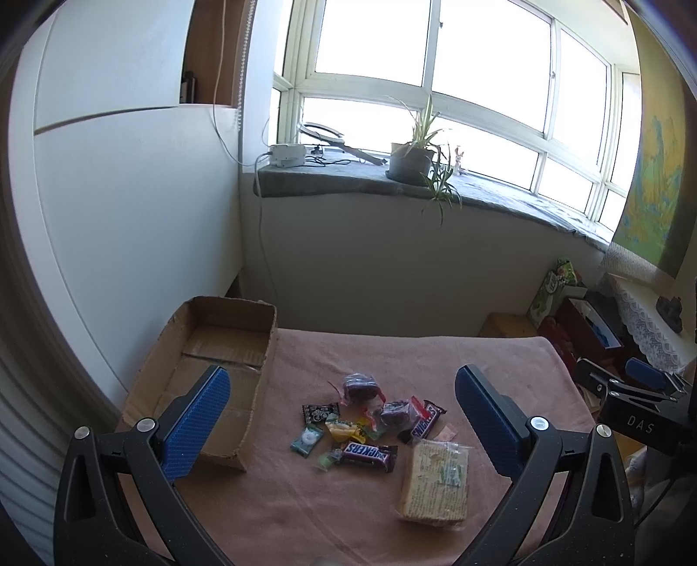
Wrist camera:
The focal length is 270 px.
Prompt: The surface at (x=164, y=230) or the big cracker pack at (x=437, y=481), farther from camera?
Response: The surface at (x=164, y=230).

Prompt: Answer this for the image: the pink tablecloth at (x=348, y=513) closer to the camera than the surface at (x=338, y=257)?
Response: Yep.

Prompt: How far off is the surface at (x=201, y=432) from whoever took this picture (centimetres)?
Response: 8 cm.

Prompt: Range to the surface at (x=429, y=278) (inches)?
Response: 35 in.

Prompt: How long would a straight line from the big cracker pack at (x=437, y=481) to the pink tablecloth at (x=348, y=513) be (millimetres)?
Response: 107 mm.

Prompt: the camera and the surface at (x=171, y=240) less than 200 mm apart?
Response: Nope.

